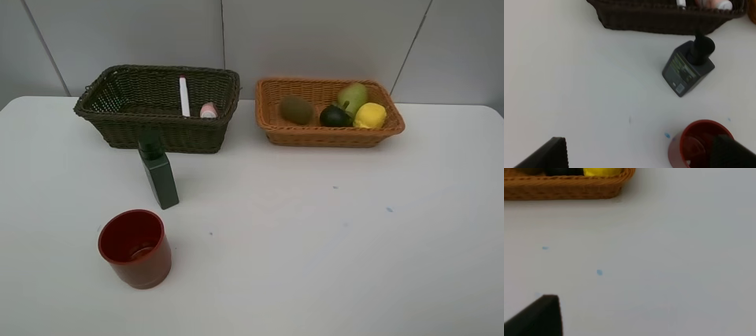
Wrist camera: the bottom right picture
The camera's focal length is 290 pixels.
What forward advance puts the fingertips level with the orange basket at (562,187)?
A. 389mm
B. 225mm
A.
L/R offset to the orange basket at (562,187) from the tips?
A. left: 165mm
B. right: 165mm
A.
